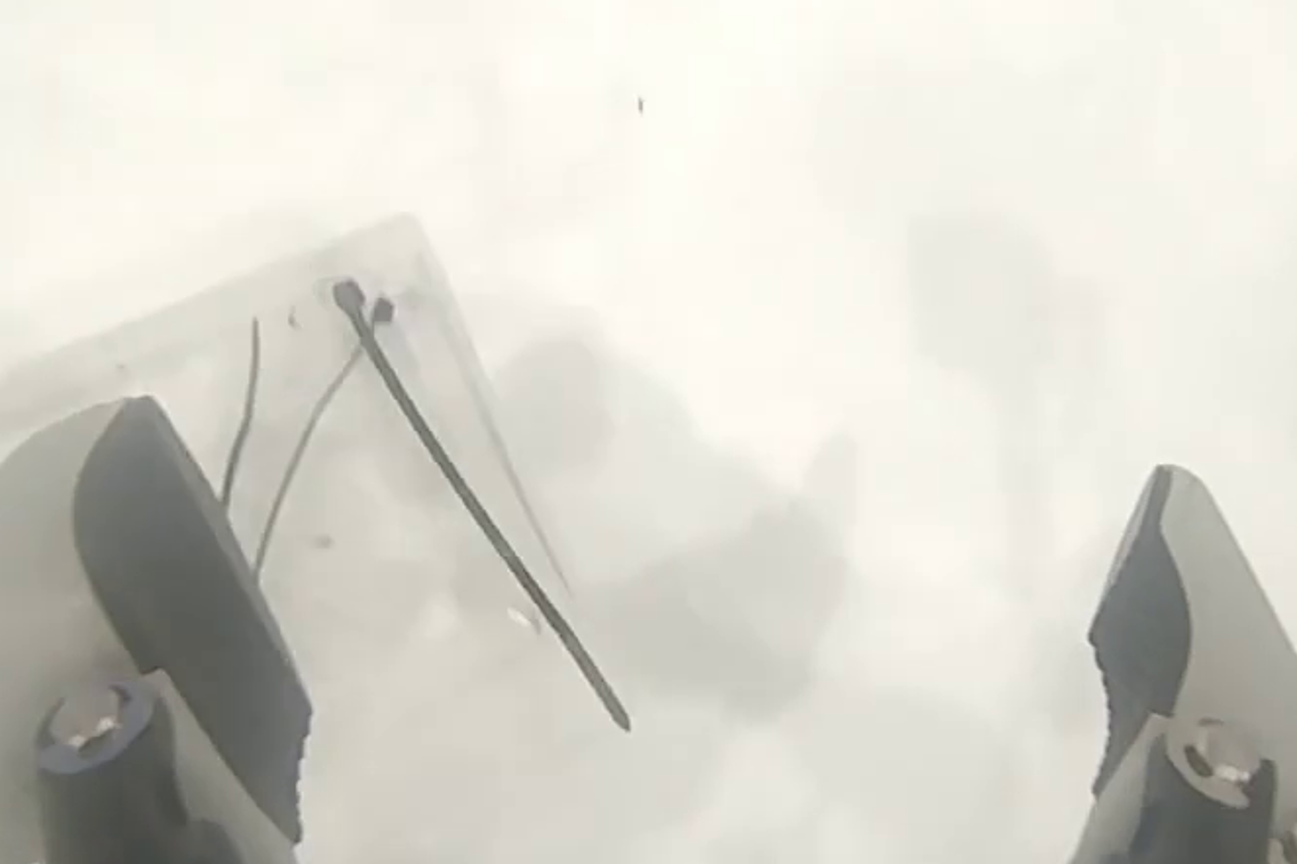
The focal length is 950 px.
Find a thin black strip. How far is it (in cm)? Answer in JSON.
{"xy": [349, 290], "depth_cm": 18.1}
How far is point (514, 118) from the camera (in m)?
0.193
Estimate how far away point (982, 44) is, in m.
0.242
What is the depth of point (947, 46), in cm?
23.7
